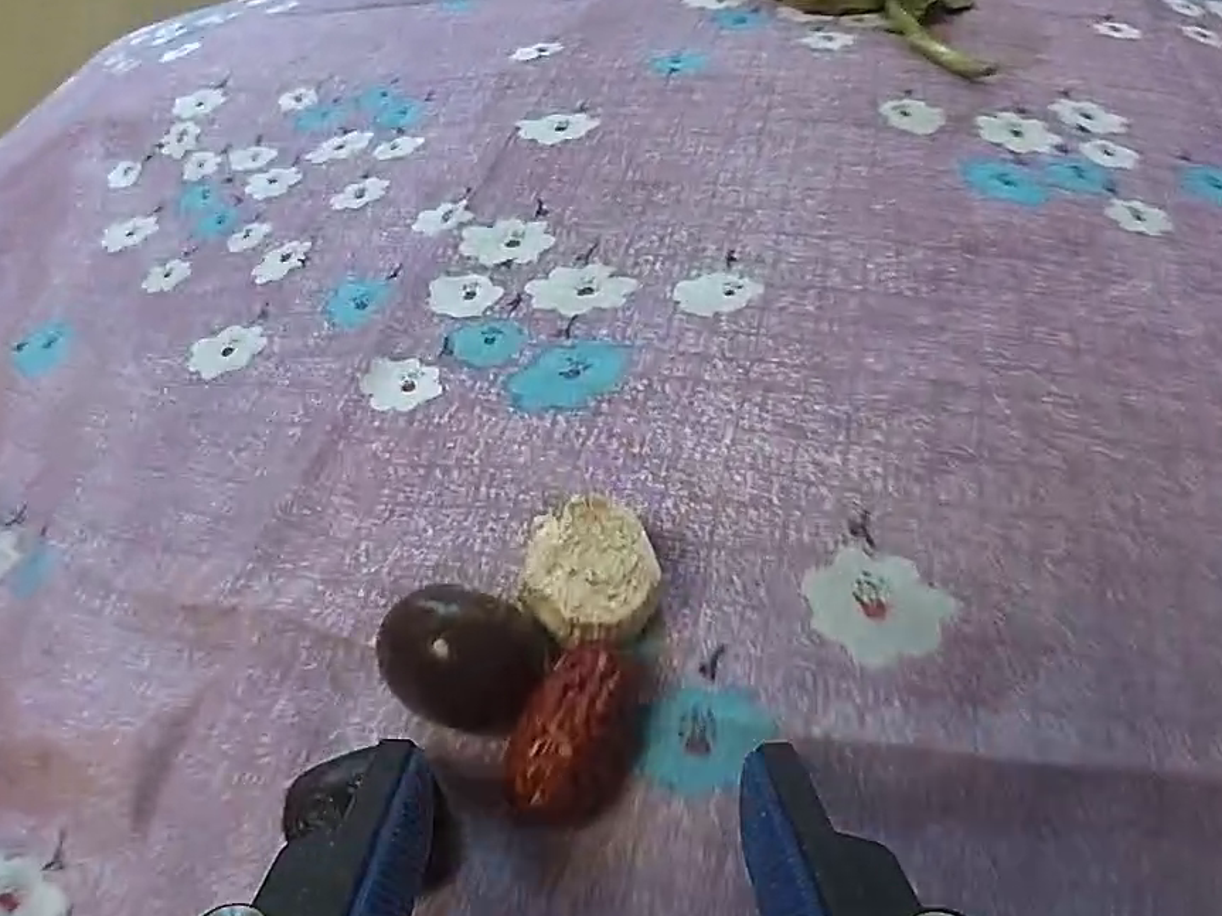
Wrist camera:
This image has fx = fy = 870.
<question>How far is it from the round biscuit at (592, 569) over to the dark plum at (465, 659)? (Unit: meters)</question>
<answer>0.025</answer>
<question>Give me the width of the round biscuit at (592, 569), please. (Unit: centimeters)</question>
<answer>2.3</answer>
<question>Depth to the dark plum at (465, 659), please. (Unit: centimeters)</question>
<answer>13.4</answer>
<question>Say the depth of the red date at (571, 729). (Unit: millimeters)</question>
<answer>127</answer>
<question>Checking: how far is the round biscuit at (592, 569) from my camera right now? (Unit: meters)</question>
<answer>0.141</answer>
